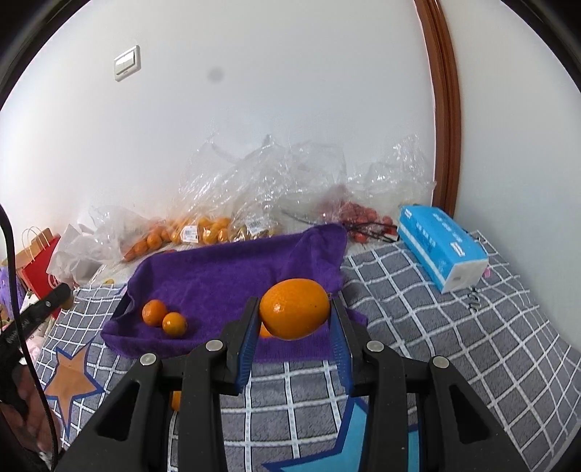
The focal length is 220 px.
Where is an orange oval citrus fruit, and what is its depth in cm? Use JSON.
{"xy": [295, 307], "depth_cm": 10.2}
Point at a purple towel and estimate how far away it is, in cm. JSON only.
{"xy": [206, 284], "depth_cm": 34.8}
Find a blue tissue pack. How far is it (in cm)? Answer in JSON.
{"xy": [454, 259], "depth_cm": 23.5}
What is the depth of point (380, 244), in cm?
38.7
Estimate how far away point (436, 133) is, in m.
0.45
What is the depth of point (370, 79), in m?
0.39
